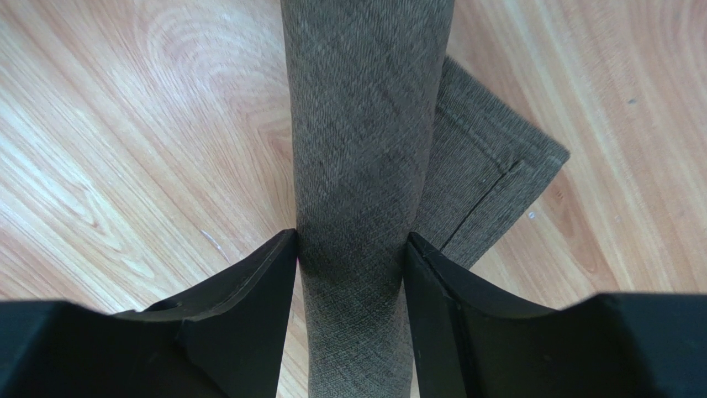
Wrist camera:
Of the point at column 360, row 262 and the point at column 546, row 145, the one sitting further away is the point at column 546, row 145.
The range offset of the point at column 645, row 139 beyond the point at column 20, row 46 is 0.027 meters.
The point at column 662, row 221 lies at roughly 0.178 meters from the camera.
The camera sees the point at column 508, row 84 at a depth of 0.151 meters.
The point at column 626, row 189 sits 0.171 meters from the camera.
